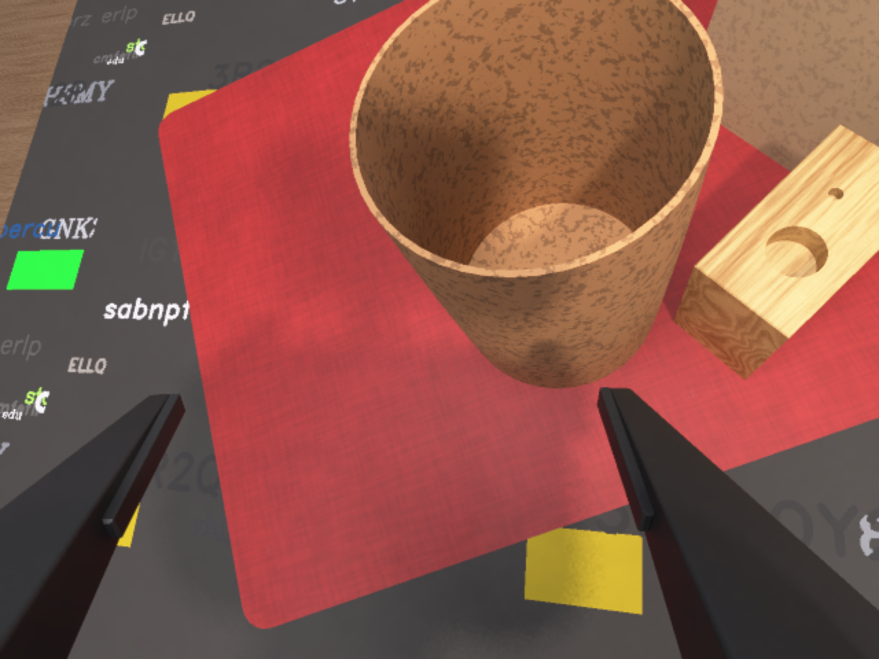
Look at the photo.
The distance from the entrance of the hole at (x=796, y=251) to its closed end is 1.1 cm.
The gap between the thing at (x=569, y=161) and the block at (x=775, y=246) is 0.6 cm.
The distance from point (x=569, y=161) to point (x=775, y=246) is 8.2 cm.
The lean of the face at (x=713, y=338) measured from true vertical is 0°.
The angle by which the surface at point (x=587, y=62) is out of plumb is 1°.
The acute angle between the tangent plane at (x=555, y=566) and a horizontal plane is 0°.
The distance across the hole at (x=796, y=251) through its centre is 1.8 cm.
